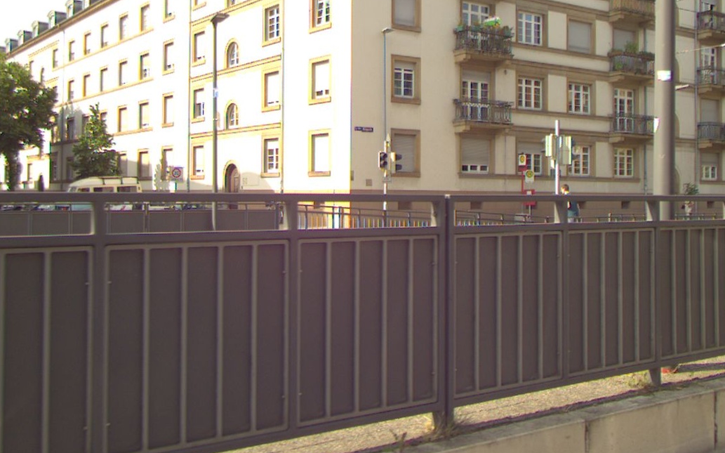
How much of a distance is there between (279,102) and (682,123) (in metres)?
24.9

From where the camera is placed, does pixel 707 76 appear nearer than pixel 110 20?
Yes

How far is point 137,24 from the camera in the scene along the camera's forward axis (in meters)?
45.0

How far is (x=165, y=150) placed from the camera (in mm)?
42106

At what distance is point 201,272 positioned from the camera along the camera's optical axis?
11.5 m

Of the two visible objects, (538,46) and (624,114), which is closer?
(538,46)

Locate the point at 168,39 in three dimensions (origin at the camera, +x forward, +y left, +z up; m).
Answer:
(41.47, 12.08, 11.12)

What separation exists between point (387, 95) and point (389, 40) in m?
2.40

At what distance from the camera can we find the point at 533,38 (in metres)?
35.5

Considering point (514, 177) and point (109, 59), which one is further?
point (109, 59)

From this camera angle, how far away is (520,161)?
111ft

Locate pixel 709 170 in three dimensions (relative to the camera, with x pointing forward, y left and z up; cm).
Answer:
(4440, -2144, 343)

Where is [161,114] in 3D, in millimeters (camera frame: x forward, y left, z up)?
(42238, 12628, 6775)

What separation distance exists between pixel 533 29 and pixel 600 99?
5303mm

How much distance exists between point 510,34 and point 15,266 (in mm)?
29099

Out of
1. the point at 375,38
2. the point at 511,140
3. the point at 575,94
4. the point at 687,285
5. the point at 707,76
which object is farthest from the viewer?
the point at 707,76

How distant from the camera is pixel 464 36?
3197 centimetres

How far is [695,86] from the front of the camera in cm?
4257

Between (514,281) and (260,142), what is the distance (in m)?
31.8

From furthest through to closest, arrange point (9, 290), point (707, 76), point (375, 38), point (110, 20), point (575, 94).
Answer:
point (110, 20), point (707, 76), point (575, 94), point (375, 38), point (9, 290)

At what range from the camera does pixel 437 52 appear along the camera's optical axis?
31.9 m

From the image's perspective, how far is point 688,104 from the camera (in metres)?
42.6

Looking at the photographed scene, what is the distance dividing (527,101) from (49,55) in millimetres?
43458
